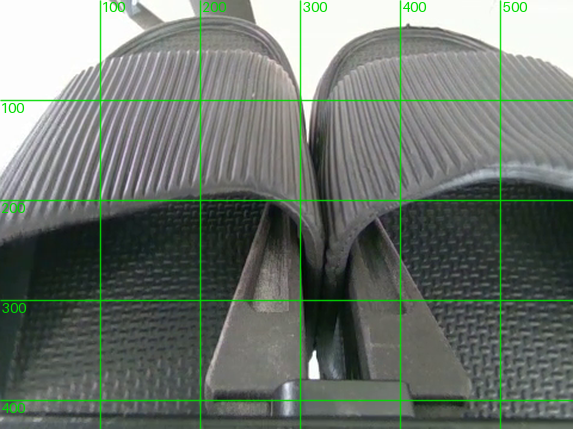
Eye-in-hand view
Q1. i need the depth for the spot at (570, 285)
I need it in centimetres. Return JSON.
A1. {"result_cm": 10.9}

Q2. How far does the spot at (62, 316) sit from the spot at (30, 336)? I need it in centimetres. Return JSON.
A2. {"result_cm": 0.9}

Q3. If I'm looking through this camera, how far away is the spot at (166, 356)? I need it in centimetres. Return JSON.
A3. {"result_cm": 10.1}

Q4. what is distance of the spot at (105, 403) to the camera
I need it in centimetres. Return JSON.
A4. {"result_cm": 9.4}

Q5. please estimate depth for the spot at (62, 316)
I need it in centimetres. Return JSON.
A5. {"result_cm": 10.5}

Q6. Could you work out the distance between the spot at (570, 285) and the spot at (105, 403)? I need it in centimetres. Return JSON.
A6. {"result_cm": 12.7}

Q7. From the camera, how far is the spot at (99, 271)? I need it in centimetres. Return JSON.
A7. {"result_cm": 11.3}

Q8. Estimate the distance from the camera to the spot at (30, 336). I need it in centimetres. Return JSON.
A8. {"result_cm": 10.2}

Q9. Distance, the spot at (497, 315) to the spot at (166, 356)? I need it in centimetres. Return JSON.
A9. {"result_cm": 8.9}

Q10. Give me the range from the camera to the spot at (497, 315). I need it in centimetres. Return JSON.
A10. {"result_cm": 10.5}

